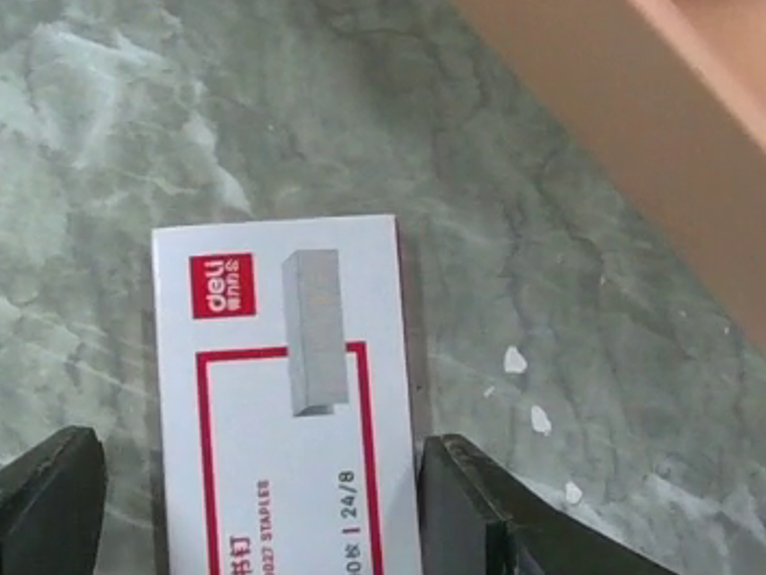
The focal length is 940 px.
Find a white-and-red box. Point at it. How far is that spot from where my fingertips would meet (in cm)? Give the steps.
Where the fingertips would meet: pixel (260, 456), depth: about 14.9 cm
White-and-red box: pixel (283, 330), depth: about 14.9 cm
Forward = object depth - fingertip depth = 14.9 - 14.9 = 0.0 cm
Right of the fingertips: about 0.4 cm
Down from the fingertips: about -2.0 cm
Distance = sqrt(forward^2 + right^2 + down^2) = sqrt(0.0^2 + 0.4^2 + (-2.0)^2) = 2.0 cm
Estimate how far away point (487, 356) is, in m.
0.160
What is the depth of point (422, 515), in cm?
15.2
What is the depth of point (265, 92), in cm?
16.2
